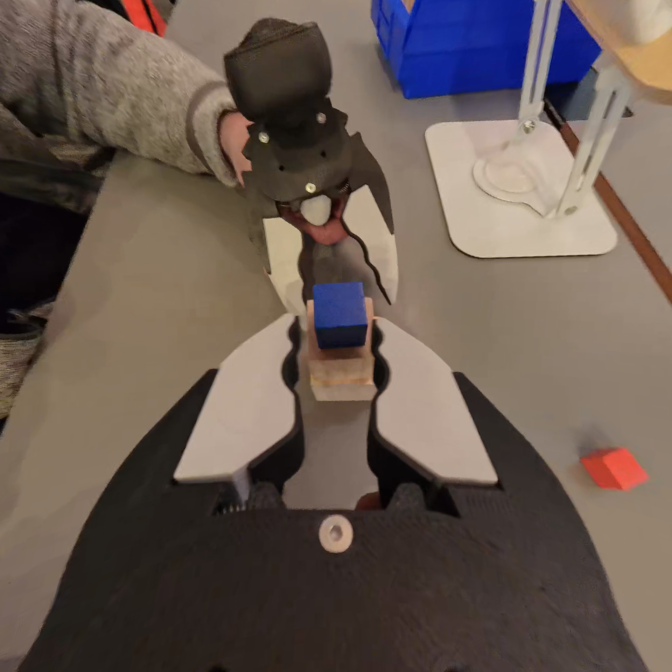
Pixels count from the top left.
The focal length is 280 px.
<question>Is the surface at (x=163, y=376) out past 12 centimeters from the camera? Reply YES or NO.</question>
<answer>YES.</answer>
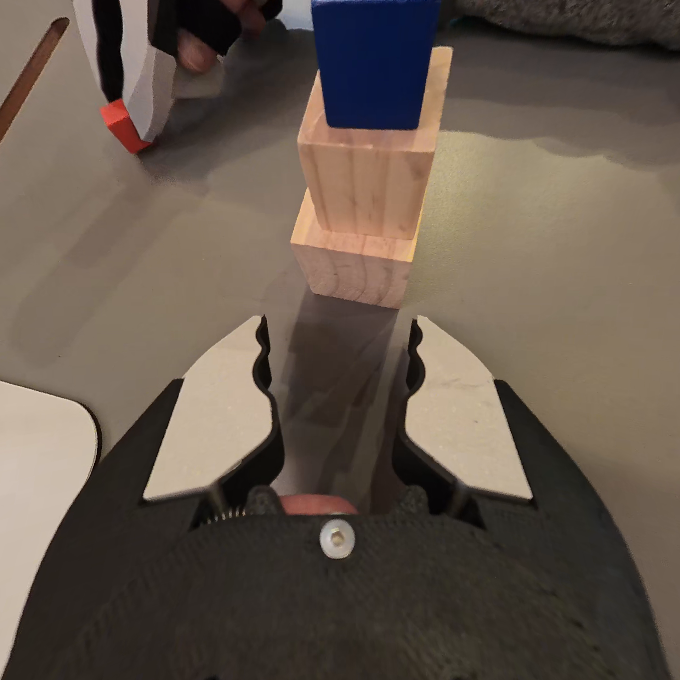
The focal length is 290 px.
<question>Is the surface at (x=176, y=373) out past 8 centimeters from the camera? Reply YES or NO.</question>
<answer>YES.</answer>
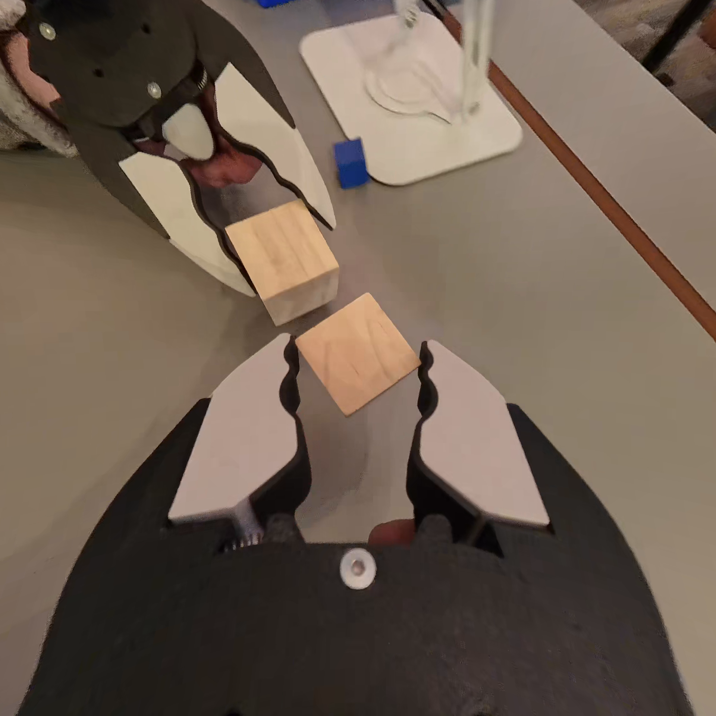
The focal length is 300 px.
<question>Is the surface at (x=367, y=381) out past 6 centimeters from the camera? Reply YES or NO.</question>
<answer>YES.</answer>
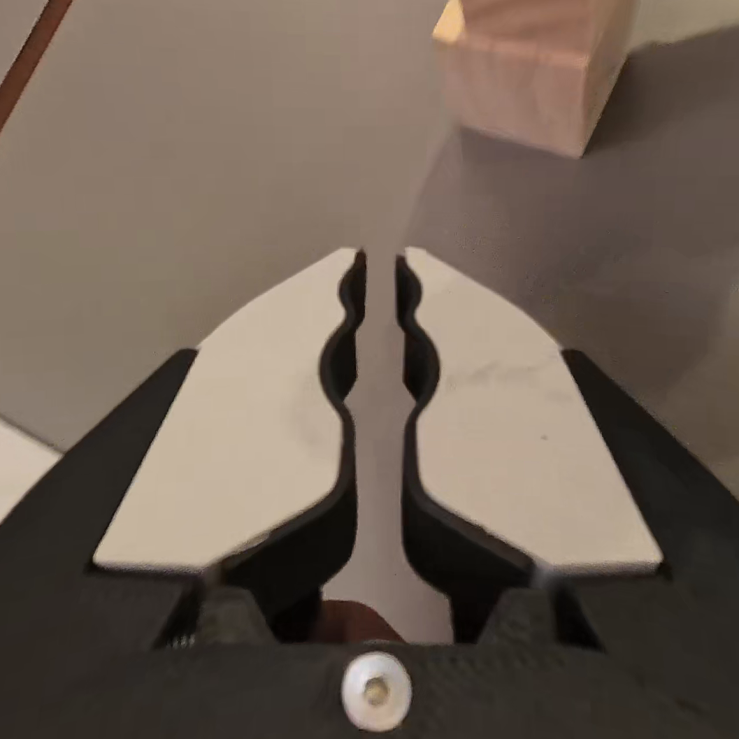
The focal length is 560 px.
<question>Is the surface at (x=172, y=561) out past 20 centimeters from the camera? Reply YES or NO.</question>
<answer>NO.</answer>
